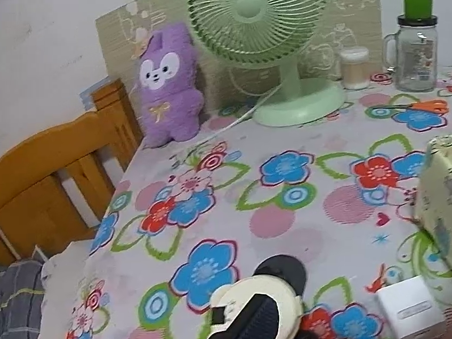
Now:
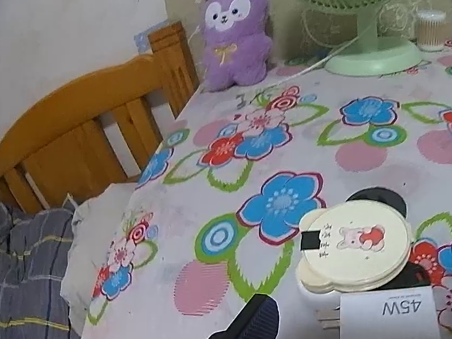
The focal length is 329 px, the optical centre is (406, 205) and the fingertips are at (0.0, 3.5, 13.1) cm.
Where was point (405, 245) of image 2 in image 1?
[293, 319]
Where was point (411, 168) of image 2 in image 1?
[315, 231]
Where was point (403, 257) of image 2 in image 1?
[291, 330]
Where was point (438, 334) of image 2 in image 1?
out of view
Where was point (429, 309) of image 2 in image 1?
out of view
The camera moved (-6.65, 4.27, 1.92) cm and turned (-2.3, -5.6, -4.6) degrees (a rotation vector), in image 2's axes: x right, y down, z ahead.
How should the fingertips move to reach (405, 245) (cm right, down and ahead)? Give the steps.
Match in image 1: (293, 319)
Lens distortion: too large to triangulate
Estimated depth ≈ 21.1 cm
Right of the camera = (x - centre x) · depth / focal length = (405 - 406) · 21.1 / 329 = -0.1 cm
Down from the camera = (y - centre y) · depth / focal length = (245 - 205) · 21.1 / 329 = 2.6 cm
From the fingertips = (right, down, depth) - fingertips = (-0.1, 2.6, 21.1) - (0.0, 3.5, 13.1) = (-0.1, -0.9, 8.0) cm
Between the fingers? no
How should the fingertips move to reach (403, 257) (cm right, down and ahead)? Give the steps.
Match in image 1: (291, 330)
Lens distortion: too large to triangulate
Estimated depth ≈ 20.4 cm
Right of the camera = (x - centre x) · depth / focal length = (403 - 406) · 20.4 / 329 = -0.2 cm
Down from the camera = (y - centre y) · depth / focal length = (257 - 205) · 20.4 / 329 = 3.2 cm
From the fingertips = (right, down, depth) - fingertips = (-0.2, 3.2, 20.4) - (0.0, 3.5, 13.1) = (-0.2, -0.3, 7.3) cm
Between the fingers? no
